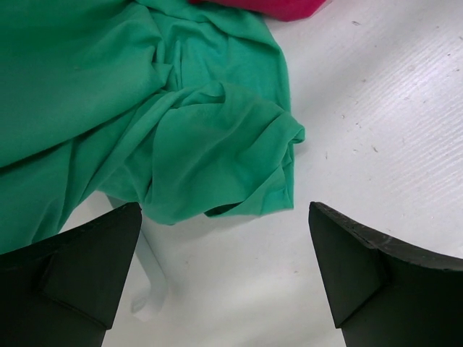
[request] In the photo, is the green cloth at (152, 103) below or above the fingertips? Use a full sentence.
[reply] The green cloth at (152, 103) appears above the fingertips in the photo.
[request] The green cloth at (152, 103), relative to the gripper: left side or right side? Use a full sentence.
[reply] Relative to the gripper, the green cloth is on the left.
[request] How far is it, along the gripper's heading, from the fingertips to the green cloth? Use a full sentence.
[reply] The forward distance from the fingertips along the gripper's axis to the green cloth is 82 millimetres.
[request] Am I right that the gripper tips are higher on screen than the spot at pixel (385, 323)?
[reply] Yes.
